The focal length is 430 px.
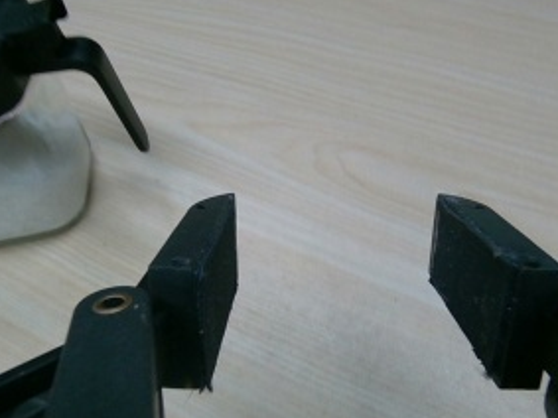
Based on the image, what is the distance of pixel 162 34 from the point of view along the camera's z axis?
0.323 metres

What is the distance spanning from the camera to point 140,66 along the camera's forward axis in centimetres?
29.6

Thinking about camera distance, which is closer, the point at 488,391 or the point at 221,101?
the point at 488,391

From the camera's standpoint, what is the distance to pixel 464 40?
0.314m

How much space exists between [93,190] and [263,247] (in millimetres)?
95

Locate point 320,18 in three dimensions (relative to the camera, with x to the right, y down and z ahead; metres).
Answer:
(0.033, -0.152, 0.336)

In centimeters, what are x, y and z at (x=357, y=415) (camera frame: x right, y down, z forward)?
(2.8, 7.2, 15.1)

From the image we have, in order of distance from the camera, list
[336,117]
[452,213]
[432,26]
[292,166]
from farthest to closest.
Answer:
[432,26] > [336,117] > [292,166] > [452,213]

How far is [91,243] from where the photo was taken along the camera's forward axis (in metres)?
0.202

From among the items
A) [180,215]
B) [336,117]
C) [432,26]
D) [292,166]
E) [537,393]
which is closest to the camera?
[537,393]

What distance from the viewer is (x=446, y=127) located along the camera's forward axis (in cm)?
24.9

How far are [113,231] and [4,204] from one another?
45mm

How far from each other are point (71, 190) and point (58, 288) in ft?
0.145

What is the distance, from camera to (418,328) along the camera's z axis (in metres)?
0.170

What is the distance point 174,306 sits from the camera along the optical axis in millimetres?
72

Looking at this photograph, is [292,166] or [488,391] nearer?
[488,391]

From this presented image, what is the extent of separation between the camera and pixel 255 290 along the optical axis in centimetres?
18.3

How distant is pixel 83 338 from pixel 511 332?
6.7cm

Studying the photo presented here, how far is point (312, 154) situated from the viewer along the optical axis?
236mm

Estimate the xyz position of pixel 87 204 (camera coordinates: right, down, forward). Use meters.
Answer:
(-0.095, -0.003, 0.217)

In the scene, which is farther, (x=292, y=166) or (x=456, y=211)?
(x=292, y=166)

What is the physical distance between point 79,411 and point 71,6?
38.7cm

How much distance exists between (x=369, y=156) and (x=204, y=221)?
163 millimetres
